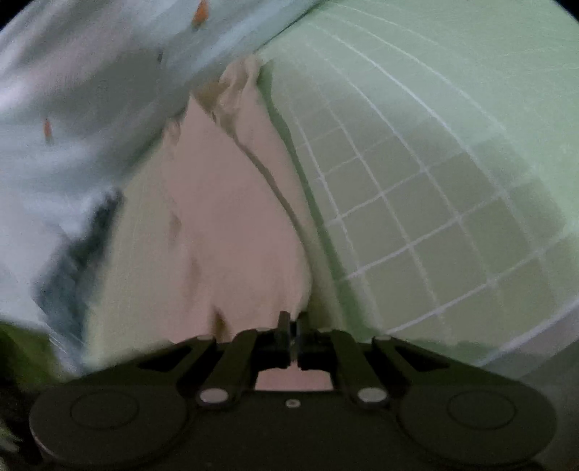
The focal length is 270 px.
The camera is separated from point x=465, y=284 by 0.15 m.
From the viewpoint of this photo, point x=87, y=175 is 0.59 m away.
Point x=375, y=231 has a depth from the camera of 0.19 m.
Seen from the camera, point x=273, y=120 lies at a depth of 0.31 m.
